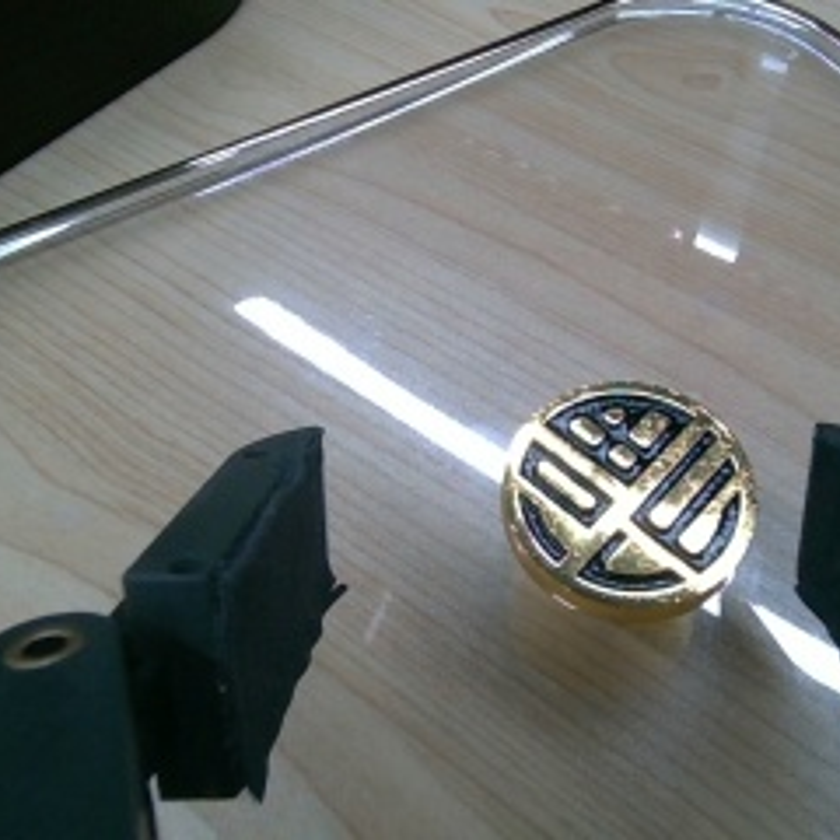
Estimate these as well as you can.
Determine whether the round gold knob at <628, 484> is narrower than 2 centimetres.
No

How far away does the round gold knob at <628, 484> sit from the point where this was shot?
Roughly 9.8 centimetres

